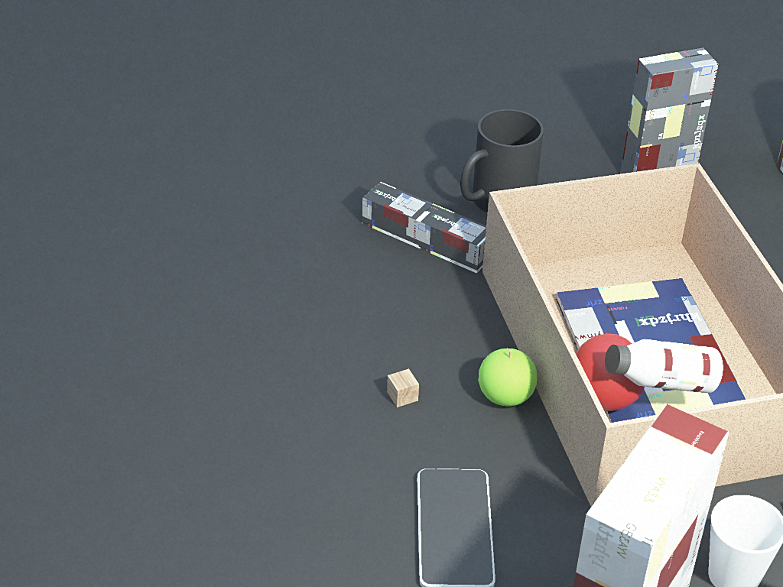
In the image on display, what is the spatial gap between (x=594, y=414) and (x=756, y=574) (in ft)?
0.700

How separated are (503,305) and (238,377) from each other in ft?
1.042

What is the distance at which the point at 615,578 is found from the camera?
1227 millimetres

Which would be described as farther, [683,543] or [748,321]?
[748,321]

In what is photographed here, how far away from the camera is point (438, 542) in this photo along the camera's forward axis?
1.445 m

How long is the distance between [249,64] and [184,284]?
479mm

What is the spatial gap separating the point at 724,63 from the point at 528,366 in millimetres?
769

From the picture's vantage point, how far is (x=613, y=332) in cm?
167.2

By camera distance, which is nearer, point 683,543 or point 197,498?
point 683,543

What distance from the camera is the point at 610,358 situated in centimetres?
149.6

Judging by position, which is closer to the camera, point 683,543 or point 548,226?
point 683,543

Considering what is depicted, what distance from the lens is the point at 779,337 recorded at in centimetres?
159.2

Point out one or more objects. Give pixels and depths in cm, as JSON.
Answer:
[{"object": "cup", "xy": [744, 532], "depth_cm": 142.9}, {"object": "mug", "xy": [503, 159], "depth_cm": 179.0}]

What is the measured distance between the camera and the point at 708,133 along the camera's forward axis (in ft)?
6.548

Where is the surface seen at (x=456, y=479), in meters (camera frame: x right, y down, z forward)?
(0.067, 0.191, 1.507)

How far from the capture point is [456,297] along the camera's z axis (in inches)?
68.10

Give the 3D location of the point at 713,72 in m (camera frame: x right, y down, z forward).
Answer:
(0.395, -0.270, 1.803)

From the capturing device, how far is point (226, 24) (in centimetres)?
217.3
